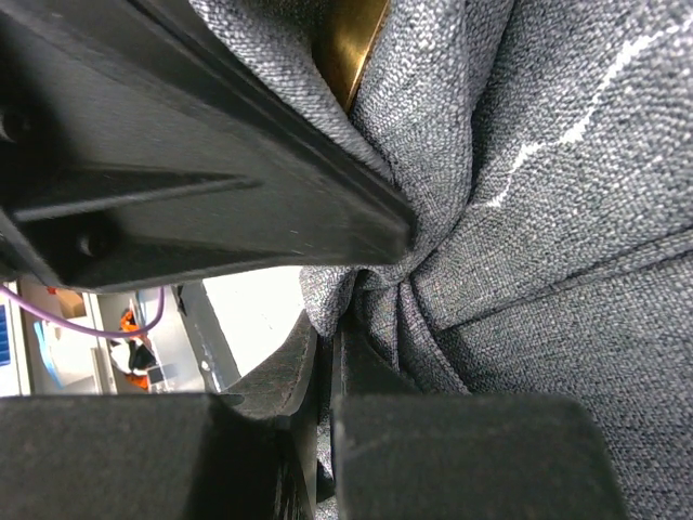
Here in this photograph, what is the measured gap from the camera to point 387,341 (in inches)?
4.44

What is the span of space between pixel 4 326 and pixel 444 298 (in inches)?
97.78

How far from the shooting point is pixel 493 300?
0.307 ft

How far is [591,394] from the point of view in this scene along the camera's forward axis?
0.083 m

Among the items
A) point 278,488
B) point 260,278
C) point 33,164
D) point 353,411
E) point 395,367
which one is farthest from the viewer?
point 260,278

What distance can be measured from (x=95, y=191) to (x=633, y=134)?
96 mm

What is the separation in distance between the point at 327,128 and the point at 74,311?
2.459 m

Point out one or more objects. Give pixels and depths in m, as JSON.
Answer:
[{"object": "gold utensil", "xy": [352, 38], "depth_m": 0.087}, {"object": "napkin", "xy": [541, 195], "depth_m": 0.079}]

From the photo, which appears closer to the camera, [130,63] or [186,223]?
[130,63]

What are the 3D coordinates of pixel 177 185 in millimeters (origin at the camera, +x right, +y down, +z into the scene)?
(-34, -15, 83)

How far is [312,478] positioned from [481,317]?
0.052m

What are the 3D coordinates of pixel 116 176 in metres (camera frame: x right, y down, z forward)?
(-0.047, -0.017, 0.085)

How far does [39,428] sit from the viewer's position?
1.28 inches

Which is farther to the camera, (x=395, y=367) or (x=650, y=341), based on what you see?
(x=395, y=367)

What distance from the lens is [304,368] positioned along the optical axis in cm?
9.2

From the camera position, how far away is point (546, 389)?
91 mm

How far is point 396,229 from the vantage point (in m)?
0.090

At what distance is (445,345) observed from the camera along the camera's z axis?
0.369 ft
